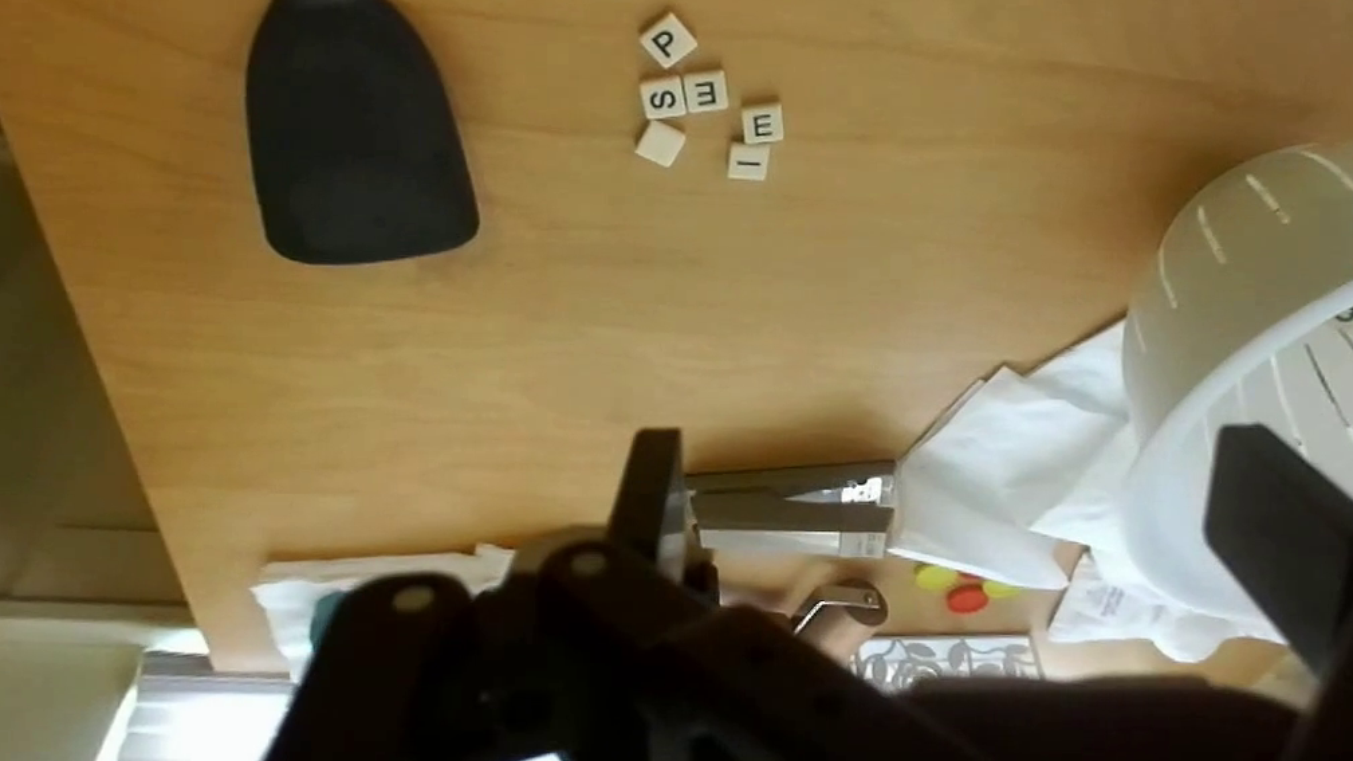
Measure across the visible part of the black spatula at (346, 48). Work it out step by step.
Physical size ≈ 7.2 cm
Edge pixels: (247, 66), (418, 36)
Size in pixels = √((418 − 247)² + (66 − 36)²) = 174 px
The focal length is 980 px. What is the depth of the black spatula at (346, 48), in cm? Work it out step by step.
Depth = focal length × physical size ÷ size in pixels = 980 × 7.2 ÷ 174 = 40.6 cm
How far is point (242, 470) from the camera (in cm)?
61.2
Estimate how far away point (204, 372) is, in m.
0.550
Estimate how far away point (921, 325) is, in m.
0.571
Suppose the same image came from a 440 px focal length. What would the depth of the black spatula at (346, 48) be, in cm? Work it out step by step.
Depth = focal length × physical size ÷ size in pixels = 440 × 7.2 ÷ 174 = 18.2 cm
